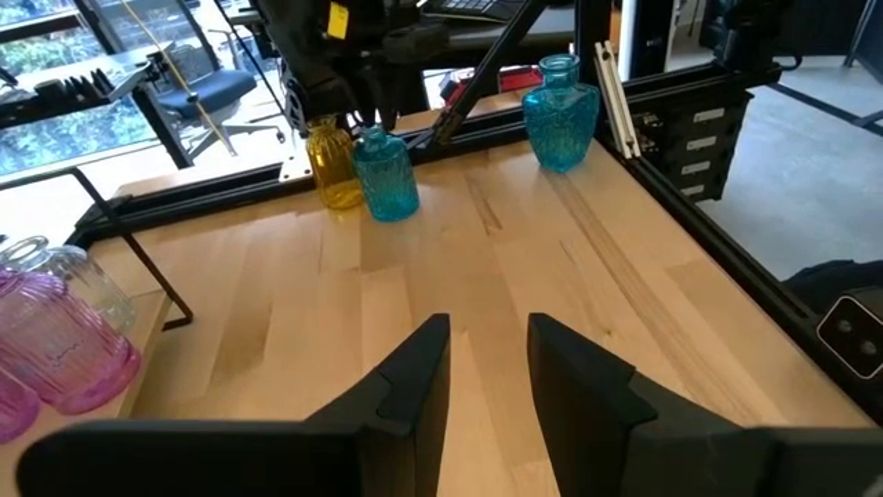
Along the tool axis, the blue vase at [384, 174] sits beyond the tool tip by 40.5 cm.
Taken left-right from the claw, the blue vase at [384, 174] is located 8.0 cm left.
